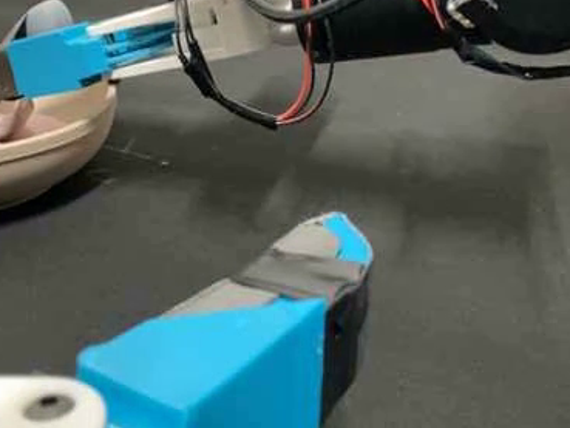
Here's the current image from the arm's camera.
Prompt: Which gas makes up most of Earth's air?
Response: Nitrogen

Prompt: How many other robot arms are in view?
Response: One other robot arm is in view.

Prompt: Tell which is farther away: the spot at pixel x=521, y=102 or the spot at pixel x=399, y=45.
Response: spot at pixel x=521, y=102

Prompt: Please report the distance between the lens and the spot located at x=2, y=119. [inches] Leave out the unit.
Response: 16.9

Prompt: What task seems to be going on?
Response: Handling something at a tan bowl

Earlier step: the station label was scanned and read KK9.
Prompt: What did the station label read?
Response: The station label read KK9.

Prompt: how far is it the spot located at x=2, y=119 to the spot at pixel x=314, y=102
[inches] Leave out the unit.
Response: 8.5

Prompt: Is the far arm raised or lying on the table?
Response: Raised above the table

